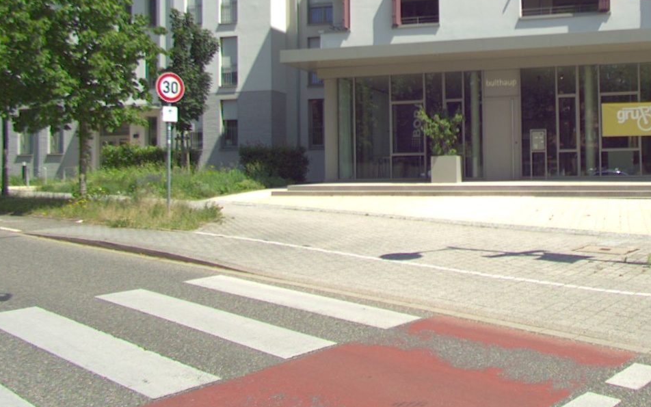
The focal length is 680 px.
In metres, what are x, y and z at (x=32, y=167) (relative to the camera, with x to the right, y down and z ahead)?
(-14.33, -1.85, 37.03)

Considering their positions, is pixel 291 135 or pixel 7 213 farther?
pixel 291 135

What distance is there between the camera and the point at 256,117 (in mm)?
31867

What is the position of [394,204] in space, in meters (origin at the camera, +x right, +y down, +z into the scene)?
(1.76, 0.01, 17.37)

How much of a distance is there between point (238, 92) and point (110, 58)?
1498 centimetres

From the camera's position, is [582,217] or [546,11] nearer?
[582,217]

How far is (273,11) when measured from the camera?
3170cm

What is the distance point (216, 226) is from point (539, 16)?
495 inches

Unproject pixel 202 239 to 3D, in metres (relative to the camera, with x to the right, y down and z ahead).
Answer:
(-1.94, 0.54, 11.72)

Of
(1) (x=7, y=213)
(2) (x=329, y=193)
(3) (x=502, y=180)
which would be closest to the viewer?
(1) (x=7, y=213)

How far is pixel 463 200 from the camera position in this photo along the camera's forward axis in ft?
57.7

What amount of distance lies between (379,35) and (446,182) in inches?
222

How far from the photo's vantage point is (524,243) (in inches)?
407

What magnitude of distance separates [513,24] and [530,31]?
60 cm

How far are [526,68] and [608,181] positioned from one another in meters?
4.26

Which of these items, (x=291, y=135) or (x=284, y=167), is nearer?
(x=284, y=167)

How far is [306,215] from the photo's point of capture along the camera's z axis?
15.5 m

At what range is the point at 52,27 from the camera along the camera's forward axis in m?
16.6

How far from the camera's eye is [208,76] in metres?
26.3

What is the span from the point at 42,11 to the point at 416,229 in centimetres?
990

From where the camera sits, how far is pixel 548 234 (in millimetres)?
11120

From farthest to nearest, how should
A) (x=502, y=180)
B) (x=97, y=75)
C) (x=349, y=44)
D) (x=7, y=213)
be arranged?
1. (x=349, y=44)
2. (x=502, y=180)
3. (x=7, y=213)
4. (x=97, y=75)

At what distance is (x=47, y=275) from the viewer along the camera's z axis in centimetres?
898
